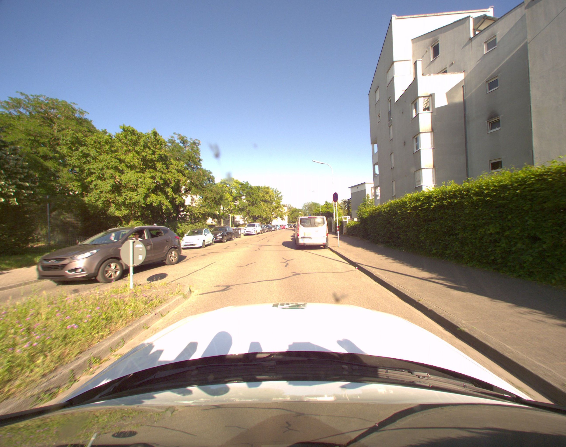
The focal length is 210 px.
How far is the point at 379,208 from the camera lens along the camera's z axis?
12534mm

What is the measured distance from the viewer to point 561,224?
399 centimetres

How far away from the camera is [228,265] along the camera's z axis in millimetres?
8090

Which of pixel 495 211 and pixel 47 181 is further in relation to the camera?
pixel 47 181

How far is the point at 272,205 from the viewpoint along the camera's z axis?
78.2 metres

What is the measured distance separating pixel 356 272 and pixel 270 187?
238ft

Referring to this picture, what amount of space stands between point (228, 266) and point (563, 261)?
843 centimetres

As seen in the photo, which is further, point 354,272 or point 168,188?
point 168,188

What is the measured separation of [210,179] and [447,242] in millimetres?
29162

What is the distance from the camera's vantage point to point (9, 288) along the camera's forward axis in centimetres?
630

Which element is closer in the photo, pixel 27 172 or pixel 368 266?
pixel 368 266

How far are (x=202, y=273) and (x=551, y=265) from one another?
335 inches

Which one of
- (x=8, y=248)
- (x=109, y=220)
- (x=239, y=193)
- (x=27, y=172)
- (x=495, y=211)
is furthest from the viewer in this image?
(x=239, y=193)

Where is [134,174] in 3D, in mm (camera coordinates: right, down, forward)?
(-11344, -3538, 15771)

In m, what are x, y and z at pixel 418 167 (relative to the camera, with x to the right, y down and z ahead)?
(10.16, -4.20, 16.30)

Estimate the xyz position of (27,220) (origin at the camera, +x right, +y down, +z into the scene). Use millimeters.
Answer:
(-13547, -114, 11040)

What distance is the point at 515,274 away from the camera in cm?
482

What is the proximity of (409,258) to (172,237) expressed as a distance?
30.9ft

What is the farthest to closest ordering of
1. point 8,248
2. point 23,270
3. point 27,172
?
point 8,248, point 27,172, point 23,270

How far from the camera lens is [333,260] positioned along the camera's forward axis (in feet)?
28.6

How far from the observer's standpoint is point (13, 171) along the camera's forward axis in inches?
362

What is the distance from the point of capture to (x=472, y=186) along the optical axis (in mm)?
6254

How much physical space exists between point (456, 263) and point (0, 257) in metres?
19.2
